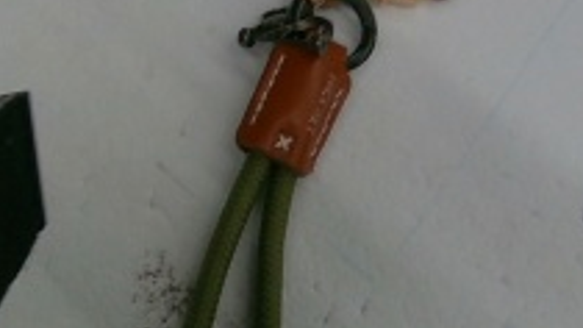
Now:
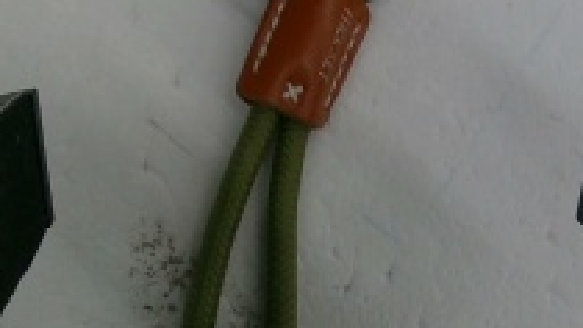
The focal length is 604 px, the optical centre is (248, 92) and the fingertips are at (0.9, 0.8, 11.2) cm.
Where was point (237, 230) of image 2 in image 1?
[231, 261]
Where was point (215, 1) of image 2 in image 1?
[219, 64]
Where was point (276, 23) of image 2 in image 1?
[271, 84]
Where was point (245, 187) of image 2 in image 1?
[240, 223]
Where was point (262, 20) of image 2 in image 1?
[259, 82]
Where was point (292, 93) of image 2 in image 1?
[284, 143]
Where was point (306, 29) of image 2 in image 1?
[297, 90]
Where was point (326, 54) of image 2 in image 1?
[313, 112]
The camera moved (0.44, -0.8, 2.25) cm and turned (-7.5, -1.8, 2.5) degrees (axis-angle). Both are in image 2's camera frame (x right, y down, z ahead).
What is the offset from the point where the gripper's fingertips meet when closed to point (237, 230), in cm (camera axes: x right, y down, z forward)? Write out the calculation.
In image 1: (231, 261)
Lens distortion: small
Without the rotation = (231, 261) rotated by (7.5, 1.8, -2.5) degrees = (256, 178)
Disparity in y = 178 - 230 = -52 px
Pixels from centre = 178 - 92 = 86 px
Depth = (focal length * move down - pixels from centre * move ahead) / disparity = (604 * (-0.8) - 86 * 2.25) / (-52) = (-483.2 - 193.5) / (-52) = -676.7 / (-52) = 13.0 cm
Right of the camera = (x - centre x) * depth / focal length = (237 - 248) * 13.0 / 604 = -0.2 cm
Down from the camera = (y - centre y) * depth / focal length = (230 - 92) * 13.0 / 604 = 3.0 cm
Offset = (right, down, depth) - fingertips = (-0.2, 3.0, 13.0) - (0.9, 0.8, 11.2) = (-1.1, 2.2, 1.8) cm
Is that point where the fingertips would close? no
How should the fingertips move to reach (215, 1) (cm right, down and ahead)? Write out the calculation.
In image 1: (219, 64)
Lens distortion: small
Without the rotation = (219, 64) rotated by (7.5, 1.8, -2.5) degrees = (235, -15)
Disparity in x = 235 - 215 = 20 px
Pixels from centre = 235 - 248 = -13 px
Depth = (focal length * move right - pixels from centre * move ahead) / disparity = (604 * 0.44 - (-13) * 2.25) / 20 = (265.76 - (-29.25)) / 20 = 295.01 / 20 = 14.8 cm
Right of the camera = (x - centre x) * depth / focal length = (215 - 248) * 14.8 / 604 = -0.8 cm
Down from the camera = (y - centre y) * depth / focal length = (1 - 92) * 14.8 / 604 = -2.2 cm
Offset = (right, down, depth) - fingertips = (-0.8, -2.2, 14.8) - (0.9, 0.8, 11.2) = (-1.7, -3.0, 3.6) cm
Is that point where the fingertips would close? no
